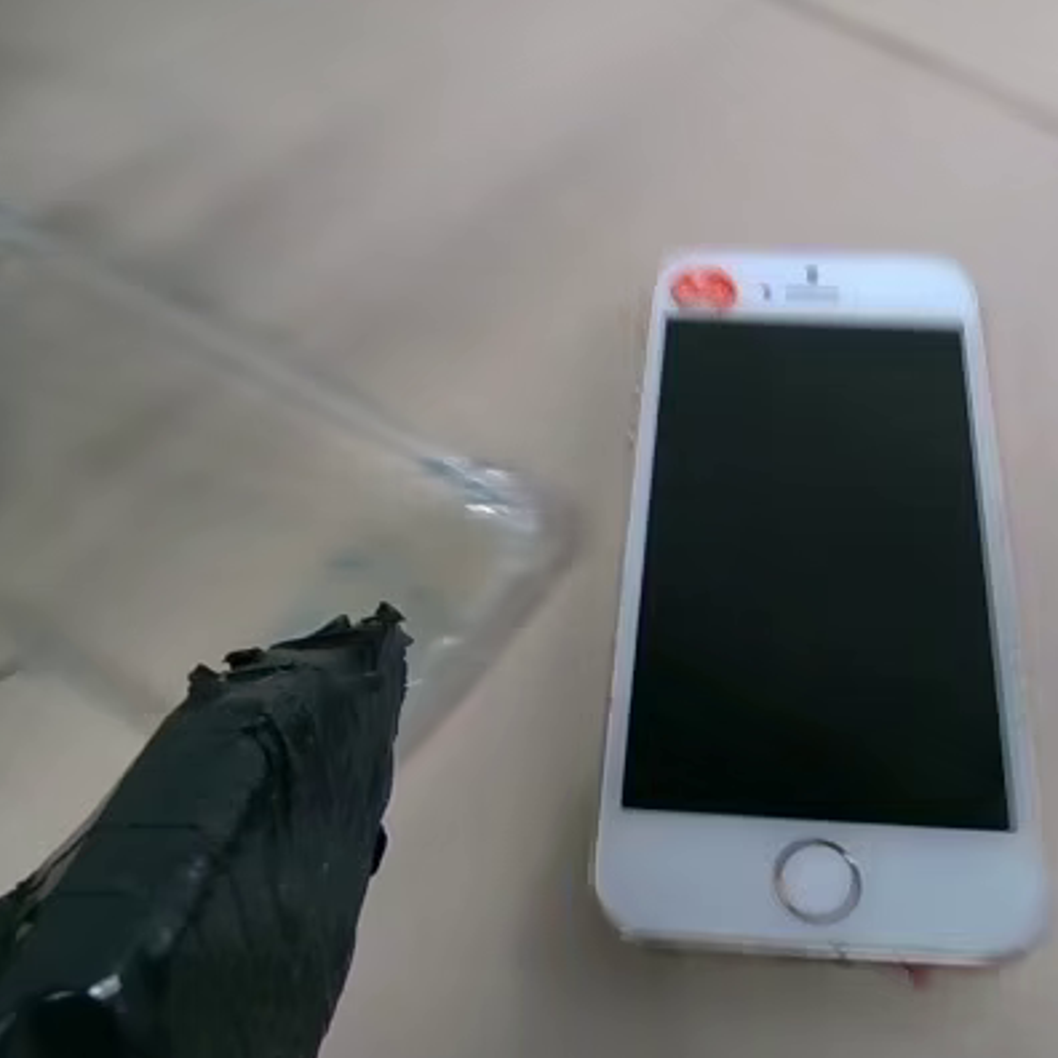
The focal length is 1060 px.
1. How far away does the white smartphone sit from the point where this was shot (millimeters)?
147 mm
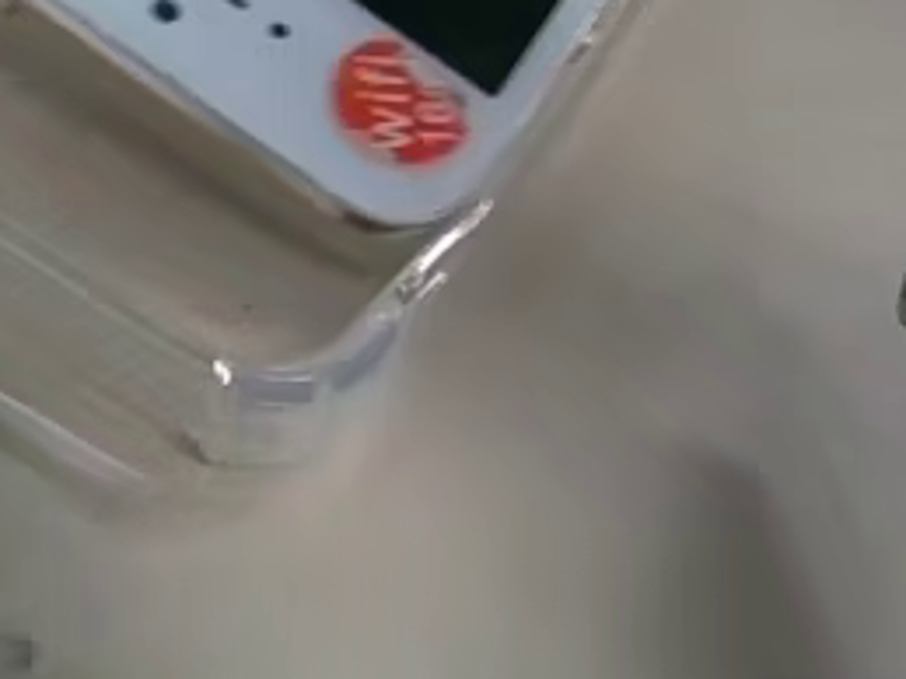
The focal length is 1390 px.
2. How far away does the red sticker sit from the point where this was shot (millimeters)?
111 mm
